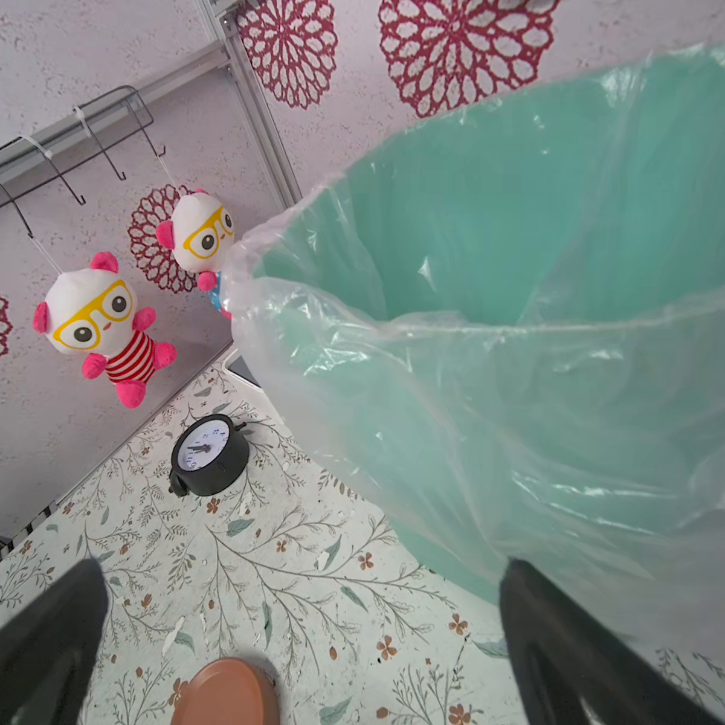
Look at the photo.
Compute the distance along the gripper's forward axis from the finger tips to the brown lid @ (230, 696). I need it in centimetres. 10.2
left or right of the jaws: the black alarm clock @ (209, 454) left
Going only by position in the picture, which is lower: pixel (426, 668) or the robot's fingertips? pixel (426, 668)
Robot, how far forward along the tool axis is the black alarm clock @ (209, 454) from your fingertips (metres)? 0.317
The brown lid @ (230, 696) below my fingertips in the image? yes
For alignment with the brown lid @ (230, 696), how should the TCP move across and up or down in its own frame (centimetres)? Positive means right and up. [-5.7, -26.2]
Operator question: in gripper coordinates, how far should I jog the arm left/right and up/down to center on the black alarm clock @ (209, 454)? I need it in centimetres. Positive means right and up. [-11.5, -22.4]
